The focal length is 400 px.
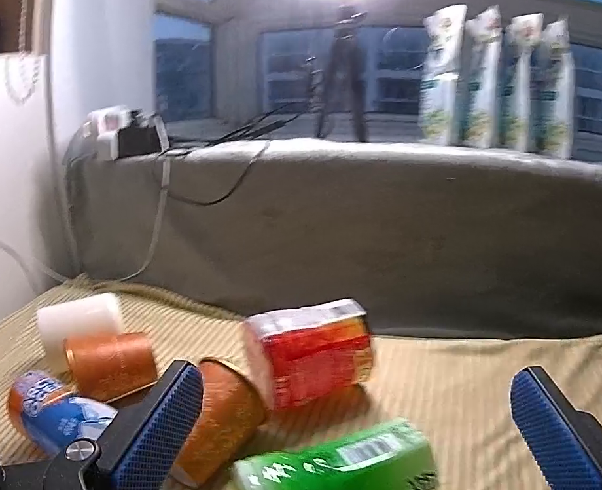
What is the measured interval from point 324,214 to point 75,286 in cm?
42.2

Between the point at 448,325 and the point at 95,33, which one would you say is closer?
the point at 448,325

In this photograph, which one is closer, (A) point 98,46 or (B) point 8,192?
(B) point 8,192

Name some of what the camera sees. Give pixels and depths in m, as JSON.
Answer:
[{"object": "red pack", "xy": [313, 354], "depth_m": 0.304}]

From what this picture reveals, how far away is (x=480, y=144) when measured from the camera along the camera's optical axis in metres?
0.55

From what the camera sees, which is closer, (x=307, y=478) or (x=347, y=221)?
(x=307, y=478)

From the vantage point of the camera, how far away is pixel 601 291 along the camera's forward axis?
1.289 feet

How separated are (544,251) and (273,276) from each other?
331 mm

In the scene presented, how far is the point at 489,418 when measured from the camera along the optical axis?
11.40 inches

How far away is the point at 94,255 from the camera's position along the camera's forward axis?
1.993ft

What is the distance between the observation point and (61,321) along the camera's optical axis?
0.36m

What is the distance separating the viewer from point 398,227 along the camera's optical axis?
1.463 feet

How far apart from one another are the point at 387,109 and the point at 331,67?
2.314 ft

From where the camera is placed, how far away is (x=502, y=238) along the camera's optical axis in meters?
0.41

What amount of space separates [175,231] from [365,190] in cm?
26.3

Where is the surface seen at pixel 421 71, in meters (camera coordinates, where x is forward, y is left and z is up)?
(1.110, -0.352, 0.532)

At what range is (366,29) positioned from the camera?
1.10 meters

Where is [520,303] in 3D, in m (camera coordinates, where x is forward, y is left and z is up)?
(0.429, -0.261, -0.070)
